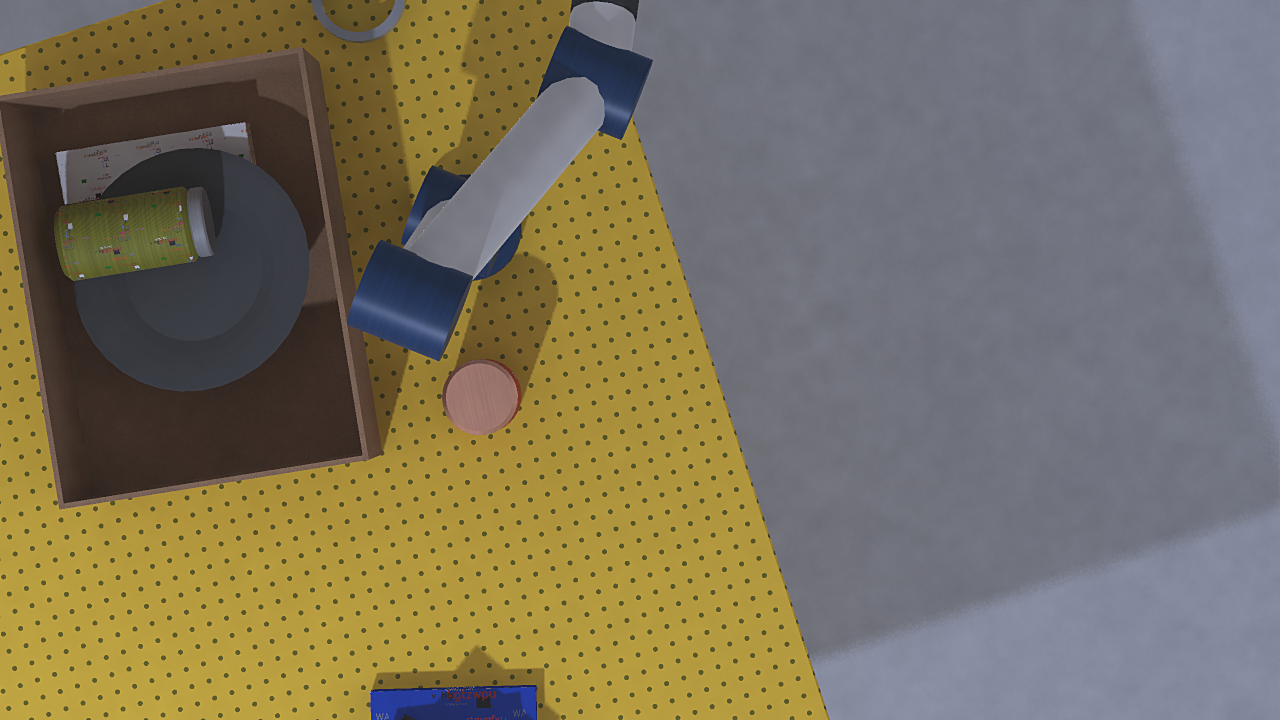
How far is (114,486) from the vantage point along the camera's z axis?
10.941ft

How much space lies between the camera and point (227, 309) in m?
3.27

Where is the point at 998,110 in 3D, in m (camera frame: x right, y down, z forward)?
(0.464, -0.323, 4.283)

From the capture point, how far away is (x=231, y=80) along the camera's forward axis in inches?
130.92

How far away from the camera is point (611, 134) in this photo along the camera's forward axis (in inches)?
122.50

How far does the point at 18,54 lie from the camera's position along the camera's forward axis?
3336 mm

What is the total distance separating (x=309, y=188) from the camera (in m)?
3.33

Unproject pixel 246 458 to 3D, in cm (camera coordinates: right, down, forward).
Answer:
(-39.6, 9.9, 333.5)

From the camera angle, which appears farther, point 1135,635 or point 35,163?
point 1135,635

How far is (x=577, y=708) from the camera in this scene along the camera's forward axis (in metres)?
3.34

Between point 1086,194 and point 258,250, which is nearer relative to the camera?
point 258,250

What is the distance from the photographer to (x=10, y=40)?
4.28m

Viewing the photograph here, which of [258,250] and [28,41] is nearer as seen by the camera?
[258,250]

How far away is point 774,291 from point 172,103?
116.1 centimetres

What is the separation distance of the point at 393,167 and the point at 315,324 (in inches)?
6.95

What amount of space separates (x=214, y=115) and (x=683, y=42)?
1.08 metres

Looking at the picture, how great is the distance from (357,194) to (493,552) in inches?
15.20
